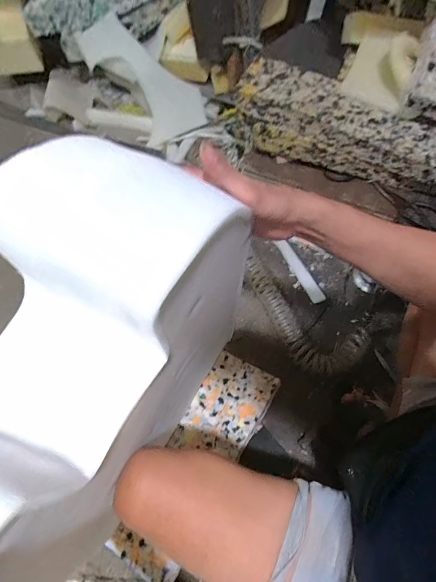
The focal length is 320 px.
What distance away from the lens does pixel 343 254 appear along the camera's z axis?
14.72 inches

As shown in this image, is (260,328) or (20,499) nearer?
(20,499)

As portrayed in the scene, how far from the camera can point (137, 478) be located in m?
0.371

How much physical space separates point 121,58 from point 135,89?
0.091 metres

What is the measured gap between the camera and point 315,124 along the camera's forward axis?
778 millimetres

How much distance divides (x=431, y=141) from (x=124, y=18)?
102.5cm

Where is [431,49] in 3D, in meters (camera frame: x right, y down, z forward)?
(0.424, -0.464, 0.674)

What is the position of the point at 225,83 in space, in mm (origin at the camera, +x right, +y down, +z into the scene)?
(38, -633, 1152)

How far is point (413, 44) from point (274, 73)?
0.959 feet

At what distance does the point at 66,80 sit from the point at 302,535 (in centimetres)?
162.0

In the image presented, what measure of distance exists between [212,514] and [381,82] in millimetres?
943

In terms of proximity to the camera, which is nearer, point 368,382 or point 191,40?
point 368,382

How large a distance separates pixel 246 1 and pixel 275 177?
1.529ft

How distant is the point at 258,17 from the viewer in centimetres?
99.9

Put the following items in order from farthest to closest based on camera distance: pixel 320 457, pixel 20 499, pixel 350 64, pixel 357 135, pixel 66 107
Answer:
pixel 66 107 > pixel 350 64 > pixel 357 135 > pixel 320 457 > pixel 20 499

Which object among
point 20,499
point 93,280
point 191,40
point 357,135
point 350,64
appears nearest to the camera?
point 20,499

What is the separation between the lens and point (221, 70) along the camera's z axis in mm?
1113

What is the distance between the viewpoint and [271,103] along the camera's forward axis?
80.9 cm

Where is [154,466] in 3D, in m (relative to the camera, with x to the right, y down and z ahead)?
(-0.077, 0.217, 0.378)

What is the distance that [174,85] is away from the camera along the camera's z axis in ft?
3.967

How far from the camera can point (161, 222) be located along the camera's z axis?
35.7cm

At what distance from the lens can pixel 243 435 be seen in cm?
67.1

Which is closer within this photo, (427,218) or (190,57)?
(427,218)
